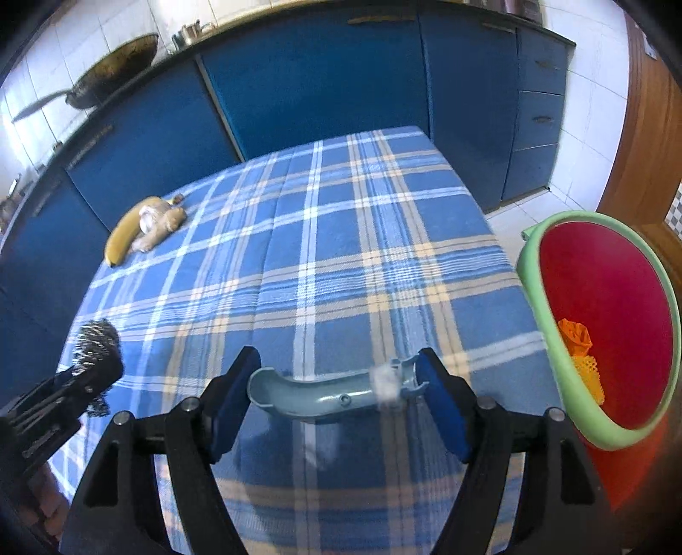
camera range to the spot at [395, 442]: 113 millimeters
d(the spot at [137, 219], the spot at [546, 238]): 542 millimeters
the spot at [512, 258]/the spot at [345, 97] closer to camera: the spot at [345, 97]
sensor-to-spot at [369, 360] distance: 143 millimeters
